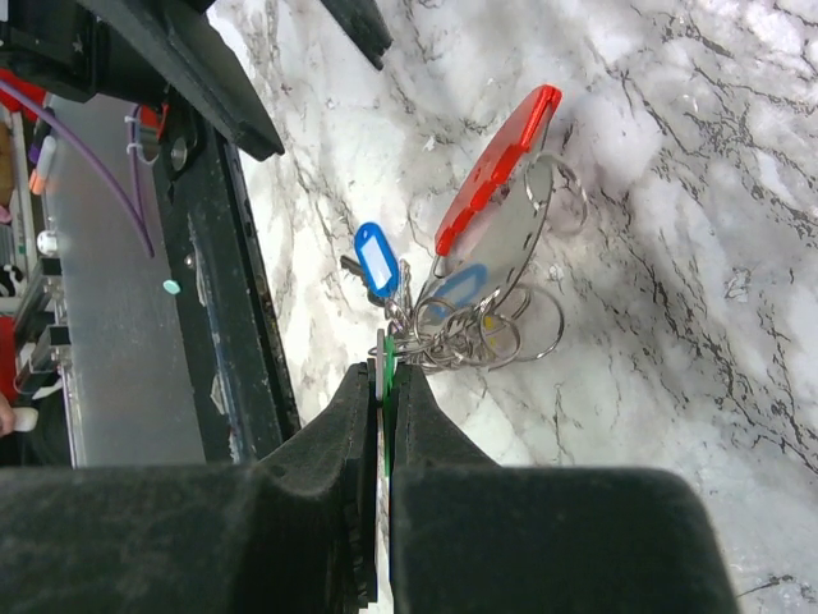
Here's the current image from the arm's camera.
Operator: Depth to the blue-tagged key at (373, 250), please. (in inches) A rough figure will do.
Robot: 11 in.
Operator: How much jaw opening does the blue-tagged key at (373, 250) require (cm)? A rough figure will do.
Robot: 2 cm.
